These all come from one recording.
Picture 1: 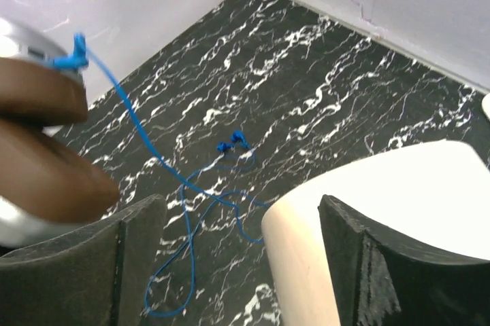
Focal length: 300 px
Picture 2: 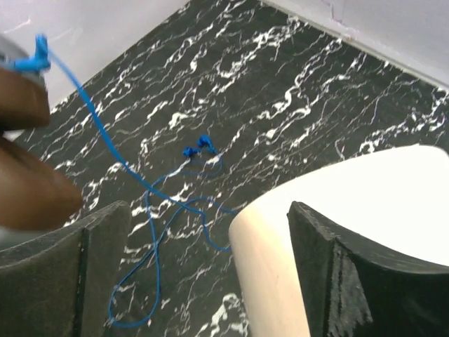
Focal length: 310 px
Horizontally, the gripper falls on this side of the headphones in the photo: right
